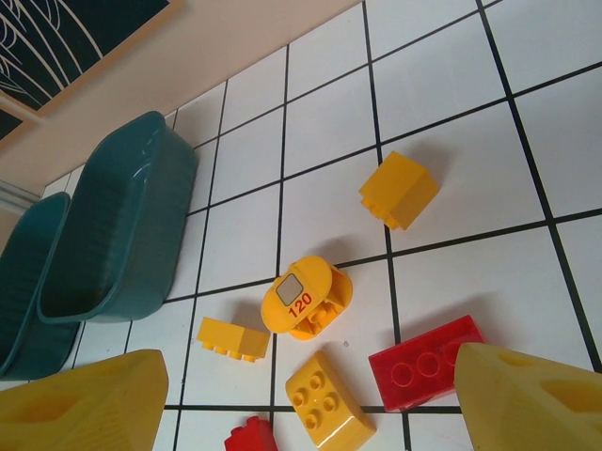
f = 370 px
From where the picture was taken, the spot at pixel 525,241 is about 22.0 cm away.
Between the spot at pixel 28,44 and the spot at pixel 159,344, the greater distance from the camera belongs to the spot at pixel 28,44.
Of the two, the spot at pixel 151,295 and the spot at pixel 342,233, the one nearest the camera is the spot at pixel 342,233.
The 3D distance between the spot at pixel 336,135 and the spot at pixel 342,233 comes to 10.1 cm.
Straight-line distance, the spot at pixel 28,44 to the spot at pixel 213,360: 45.4 cm.
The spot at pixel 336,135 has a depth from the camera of 34.3 cm.
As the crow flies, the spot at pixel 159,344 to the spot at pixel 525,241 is 32.9 cm.
